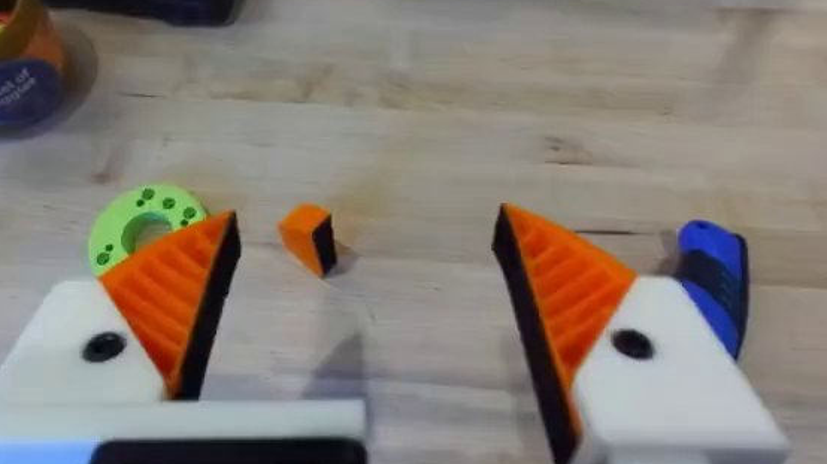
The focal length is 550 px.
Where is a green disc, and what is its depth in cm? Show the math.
Position in the image: (163, 205)
Opposite edges: (88, 247), (188, 192)
Size in the image = √((188 - 88)² + (247 - 192)²) = 114 px
Actual size ≈ 8.2 cm
Depth = focal length × actual size / size in the image = 550 × 8.2 / 114 = 39.6 cm
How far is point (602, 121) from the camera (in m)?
0.464
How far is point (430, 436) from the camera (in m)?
0.362
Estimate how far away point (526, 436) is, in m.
0.360
